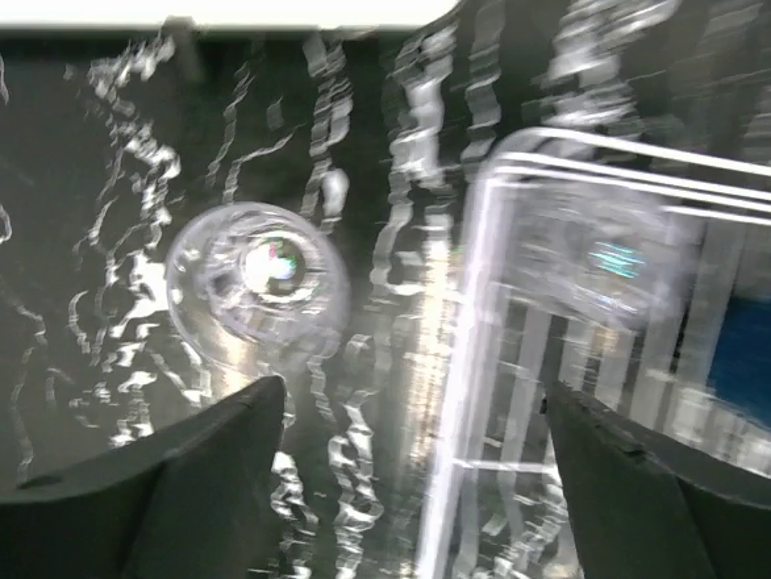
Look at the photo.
Input: sideways move needed to align with the dish rack at (495, 562)? Report lengths in centimeters. Round it.
Output: Right: 6 cm
Input: how far ahead along the gripper direction is the dish rack at (495, 562)
Report lengths in centimeters. Round it.
Output: 4 cm
